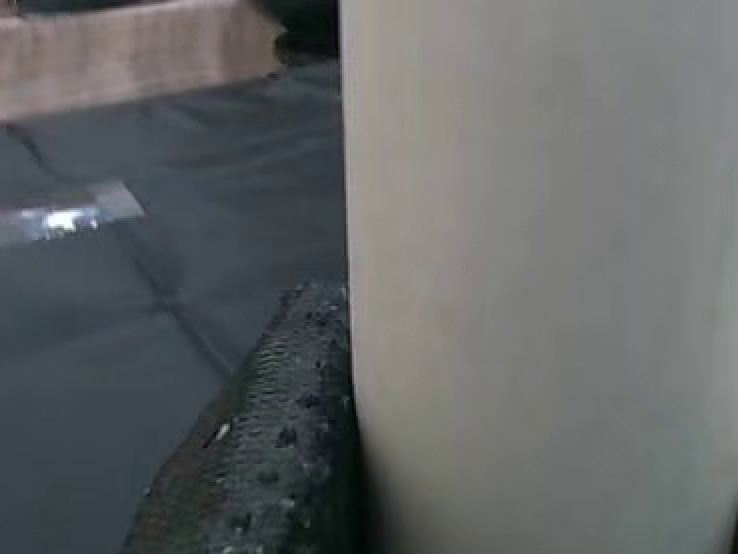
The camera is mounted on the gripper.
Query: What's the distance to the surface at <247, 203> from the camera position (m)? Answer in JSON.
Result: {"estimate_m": 0.499}
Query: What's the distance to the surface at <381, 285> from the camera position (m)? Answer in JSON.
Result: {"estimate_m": 0.063}
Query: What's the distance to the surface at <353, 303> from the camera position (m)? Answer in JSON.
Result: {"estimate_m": 0.068}
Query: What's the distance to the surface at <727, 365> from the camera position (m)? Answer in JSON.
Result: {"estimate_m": 0.059}
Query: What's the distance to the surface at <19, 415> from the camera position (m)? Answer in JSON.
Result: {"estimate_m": 0.328}
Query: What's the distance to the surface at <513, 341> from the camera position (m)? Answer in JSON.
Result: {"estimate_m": 0.058}
